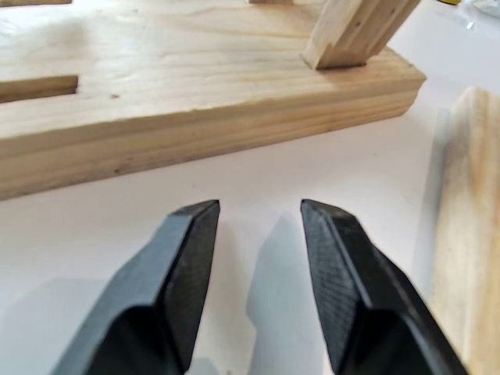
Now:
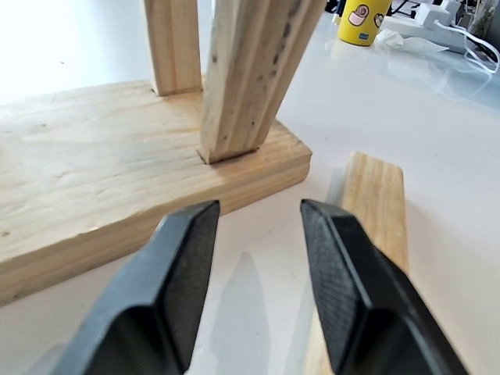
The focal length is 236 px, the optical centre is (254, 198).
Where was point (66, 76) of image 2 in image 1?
out of view
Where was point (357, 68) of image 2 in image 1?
[445, 21]
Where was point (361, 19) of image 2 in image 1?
out of view
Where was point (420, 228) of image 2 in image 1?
out of view
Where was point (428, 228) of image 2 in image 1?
out of view
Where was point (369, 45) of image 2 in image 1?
[454, 3]
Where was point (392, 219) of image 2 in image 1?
out of view
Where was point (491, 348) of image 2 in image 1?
out of view
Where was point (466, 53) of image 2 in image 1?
out of view
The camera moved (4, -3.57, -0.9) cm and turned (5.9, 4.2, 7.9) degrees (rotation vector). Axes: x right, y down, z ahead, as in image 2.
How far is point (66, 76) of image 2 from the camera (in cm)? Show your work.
Match in image 1: out of view, so can't triangulate
Depth by eye ≈ 23.1 cm
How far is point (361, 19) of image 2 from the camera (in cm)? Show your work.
Match in image 1: out of view, so can't triangulate
Depth by eye ≈ 39.6 cm
